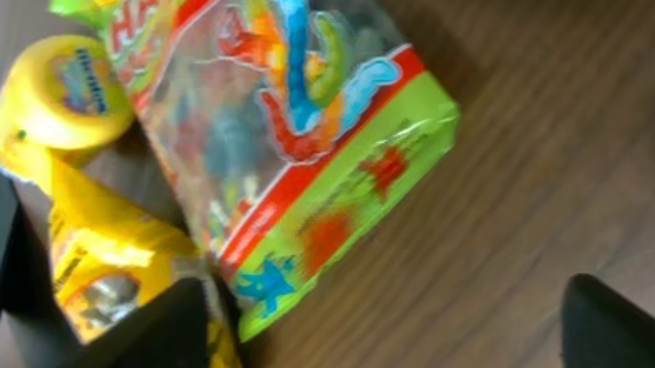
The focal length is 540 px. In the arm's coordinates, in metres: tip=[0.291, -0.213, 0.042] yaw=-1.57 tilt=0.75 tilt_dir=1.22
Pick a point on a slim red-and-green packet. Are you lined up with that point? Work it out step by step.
Slim red-and-green packet: pixel (295, 109)
Going straight down, the gripper lands at: (528, 226)
Offset right in the picture ≈ -0.067 m
Offset up in the picture ≈ 0.025 m
Picture right, in the arm's axes = (cos(yaw), sin(yaw)) = (cos(-1.57), sin(-1.57)) = (0.001, -1.000)
Picture up, in the arm's axes = (-sin(yaw), cos(yaw)) = (1.000, 0.001)
Move = offset right × picture right + offset up × picture up = -0.067 × (0.001, -1.000) + 0.025 × (1.000, 0.001) = (0.025, 0.067) m
Target = tip + move = (0.291, -0.213) + (0.025, 0.067) = (0.316, -0.146) m
Length of the move = √(0.025² + 0.067²) = 0.072 m
Lined up (within 0.02 m)? 0.072 ≥ 0.02, so no
